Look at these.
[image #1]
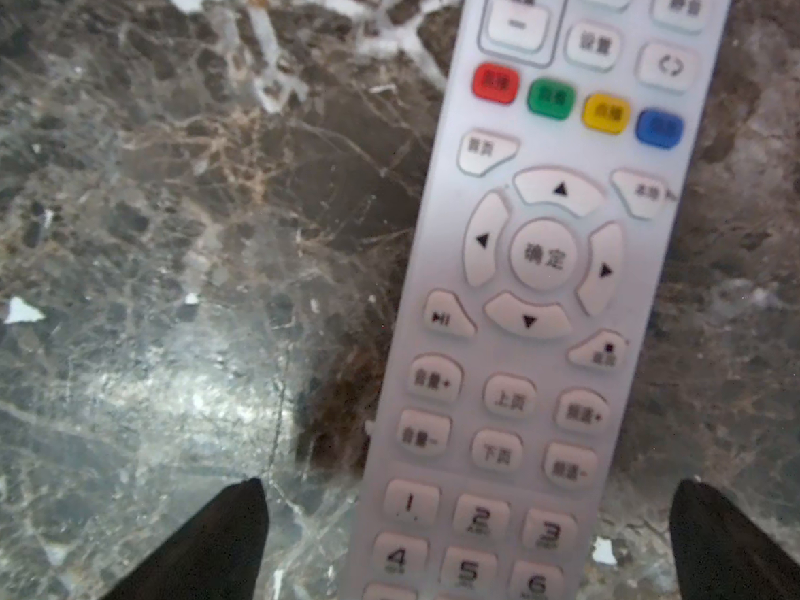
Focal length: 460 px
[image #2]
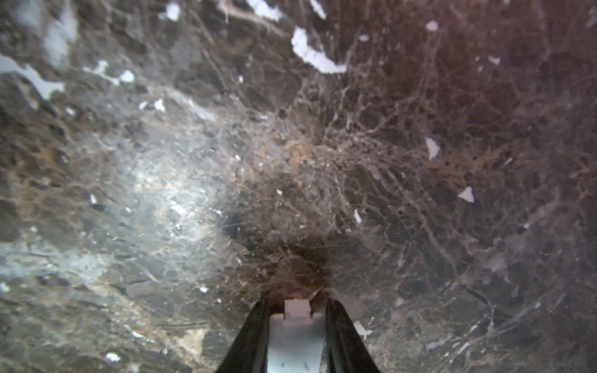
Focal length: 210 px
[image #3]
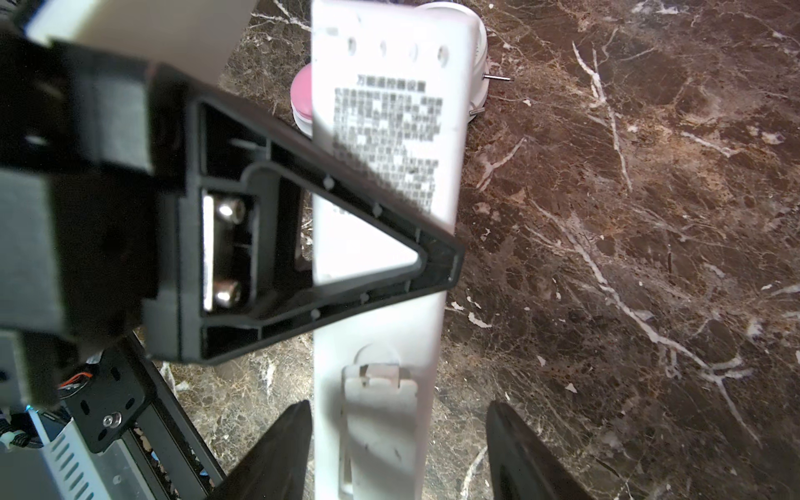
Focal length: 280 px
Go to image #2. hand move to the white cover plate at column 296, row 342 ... Right: 0 cm, then down: 1 cm, then back: 1 cm
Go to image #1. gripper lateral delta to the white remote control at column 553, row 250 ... Right: 2 cm
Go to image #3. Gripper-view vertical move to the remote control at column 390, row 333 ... Up
